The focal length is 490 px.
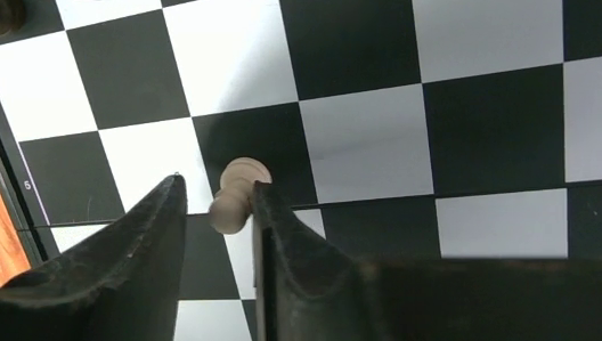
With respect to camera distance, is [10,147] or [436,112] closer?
[436,112]

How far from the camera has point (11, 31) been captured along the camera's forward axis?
0.149m

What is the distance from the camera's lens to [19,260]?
0.728 ft

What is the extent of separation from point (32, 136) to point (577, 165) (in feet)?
0.577

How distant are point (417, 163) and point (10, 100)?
14.0 cm

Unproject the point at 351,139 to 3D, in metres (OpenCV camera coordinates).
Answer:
(0.015, -0.010, 0.152)

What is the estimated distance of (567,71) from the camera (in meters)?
0.137

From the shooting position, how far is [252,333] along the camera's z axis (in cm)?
19.2

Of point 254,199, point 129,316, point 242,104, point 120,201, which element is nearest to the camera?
point 129,316

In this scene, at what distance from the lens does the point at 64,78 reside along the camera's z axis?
0.156m

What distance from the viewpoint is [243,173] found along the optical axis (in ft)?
0.512

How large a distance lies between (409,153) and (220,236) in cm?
7.1

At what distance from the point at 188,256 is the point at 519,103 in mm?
119

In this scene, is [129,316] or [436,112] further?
[436,112]

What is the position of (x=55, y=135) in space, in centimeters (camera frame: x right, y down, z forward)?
(-8.8, -1.2, 16.6)

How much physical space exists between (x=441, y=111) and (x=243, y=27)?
0.204 ft

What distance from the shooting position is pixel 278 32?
0.141 meters

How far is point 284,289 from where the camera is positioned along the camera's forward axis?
6.8 centimetres

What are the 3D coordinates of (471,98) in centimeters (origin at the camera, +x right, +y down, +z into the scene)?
(4.7, -2.0, 14.3)

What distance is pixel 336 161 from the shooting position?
0.513ft

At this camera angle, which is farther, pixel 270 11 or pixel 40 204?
pixel 40 204

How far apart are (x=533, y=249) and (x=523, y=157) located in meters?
0.031

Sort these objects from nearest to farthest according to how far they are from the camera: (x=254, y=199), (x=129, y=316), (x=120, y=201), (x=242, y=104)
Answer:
(x=129, y=316), (x=254, y=199), (x=242, y=104), (x=120, y=201)
